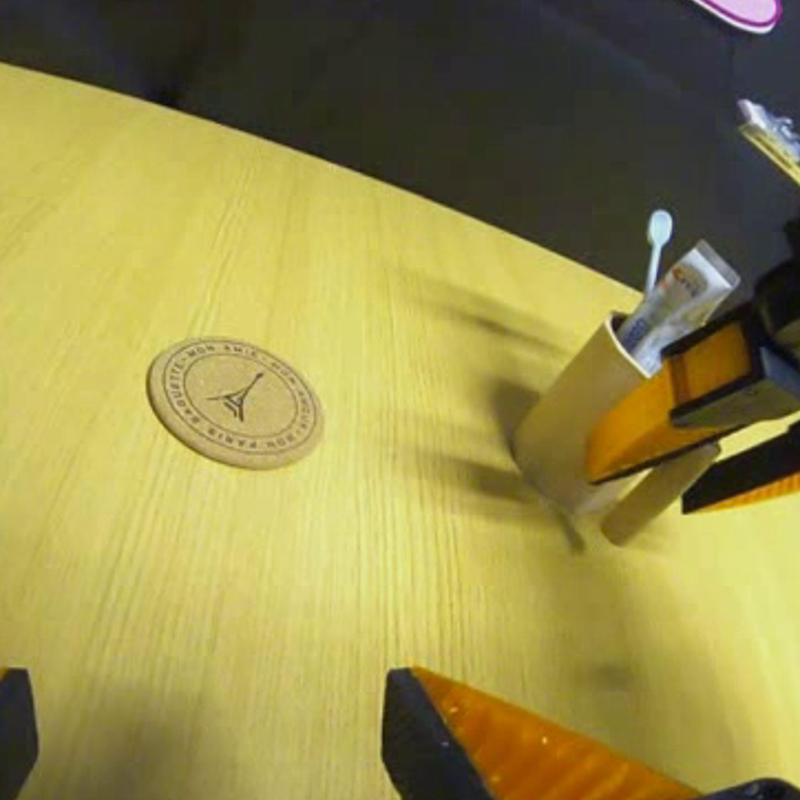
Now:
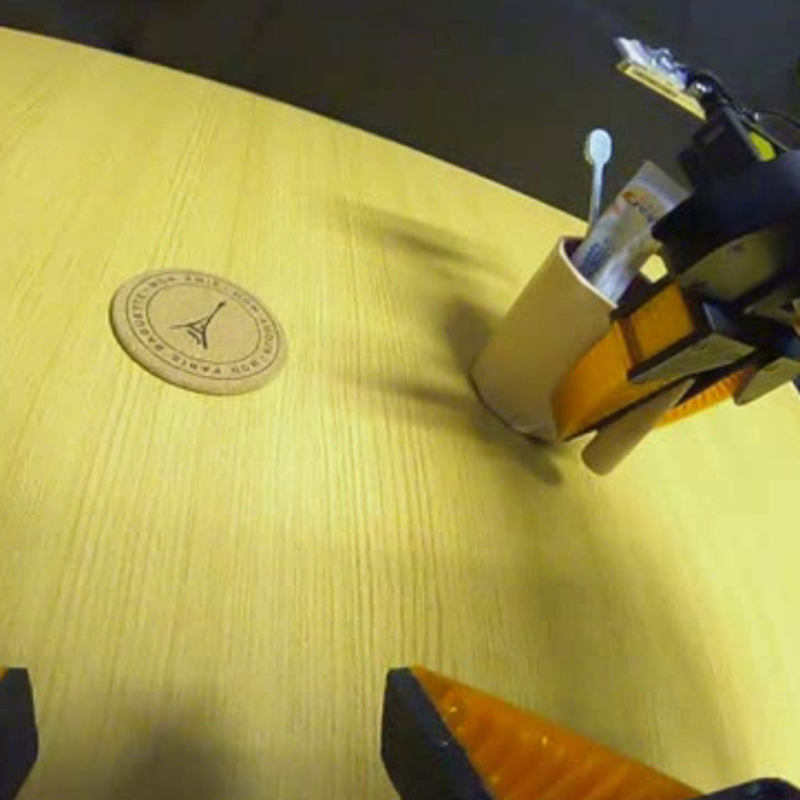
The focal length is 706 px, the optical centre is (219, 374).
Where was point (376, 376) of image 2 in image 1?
[415, 450]
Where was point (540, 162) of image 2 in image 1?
[595, 232]
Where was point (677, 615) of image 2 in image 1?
[701, 687]
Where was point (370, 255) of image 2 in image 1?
[412, 324]
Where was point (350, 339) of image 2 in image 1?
[389, 410]
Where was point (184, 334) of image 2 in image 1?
[221, 406]
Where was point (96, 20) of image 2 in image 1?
[143, 71]
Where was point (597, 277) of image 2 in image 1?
[639, 348]
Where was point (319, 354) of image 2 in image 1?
[356, 425]
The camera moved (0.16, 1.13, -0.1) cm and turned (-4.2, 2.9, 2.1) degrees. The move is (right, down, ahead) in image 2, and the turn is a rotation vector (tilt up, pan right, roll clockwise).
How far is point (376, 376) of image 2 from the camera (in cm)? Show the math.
Same point in image 1: (415, 450)
Lens distortion: too large to triangulate
Estimated depth ~ 37.9 cm
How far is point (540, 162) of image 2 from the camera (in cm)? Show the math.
Same point in image 1: (595, 232)
Lens distortion: too large to triangulate
Estimated depth ~ 61.7 cm
